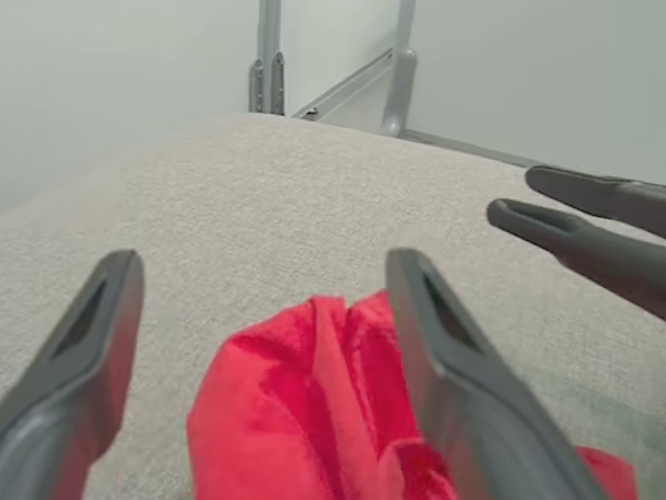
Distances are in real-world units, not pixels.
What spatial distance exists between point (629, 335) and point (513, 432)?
0.35m

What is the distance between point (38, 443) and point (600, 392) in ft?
1.06

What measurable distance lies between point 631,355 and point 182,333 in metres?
0.25

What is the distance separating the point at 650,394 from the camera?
13.64 inches

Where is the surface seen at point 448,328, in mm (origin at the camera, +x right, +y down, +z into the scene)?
(16, 11, 91)

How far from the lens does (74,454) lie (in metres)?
0.07

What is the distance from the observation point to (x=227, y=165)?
52.6 centimetres

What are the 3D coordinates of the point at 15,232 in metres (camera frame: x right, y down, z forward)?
(-0.206, -0.011, 0.386)

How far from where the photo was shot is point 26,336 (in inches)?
11.61

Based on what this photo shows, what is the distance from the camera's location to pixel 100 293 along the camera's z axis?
0.09 metres

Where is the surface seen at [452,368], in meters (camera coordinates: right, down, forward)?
(0.015, 0.015, 0.082)

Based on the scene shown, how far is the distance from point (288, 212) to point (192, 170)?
104 millimetres

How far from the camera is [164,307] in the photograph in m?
0.33

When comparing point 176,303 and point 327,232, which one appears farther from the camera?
point 327,232

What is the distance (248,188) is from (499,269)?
0.20 m

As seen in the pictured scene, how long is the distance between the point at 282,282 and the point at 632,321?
0.715 ft

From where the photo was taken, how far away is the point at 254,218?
0.44 metres

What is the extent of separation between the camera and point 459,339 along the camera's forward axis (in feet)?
0.29

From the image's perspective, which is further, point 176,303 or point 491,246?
point 491,246

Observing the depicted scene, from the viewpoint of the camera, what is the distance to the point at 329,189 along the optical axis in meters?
0.51
